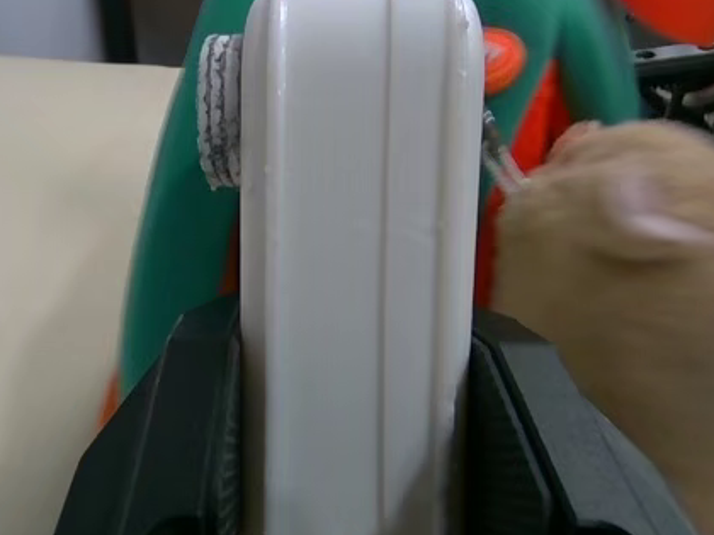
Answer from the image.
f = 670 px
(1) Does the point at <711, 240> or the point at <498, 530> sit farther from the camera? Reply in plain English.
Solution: In this photo, of the point at <711, 240> and the point at <498, 530>, the more distant one is the point at <711, 240>.
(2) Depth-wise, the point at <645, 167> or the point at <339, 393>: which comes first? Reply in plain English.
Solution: Of the point at <645, 167> and the point at <339, 393>, the shallower in depth is the point at <339, 393>.
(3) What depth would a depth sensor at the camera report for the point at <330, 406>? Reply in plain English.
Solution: From the viewpoint of this photo, the point at <330, 406> is 74 mm away.
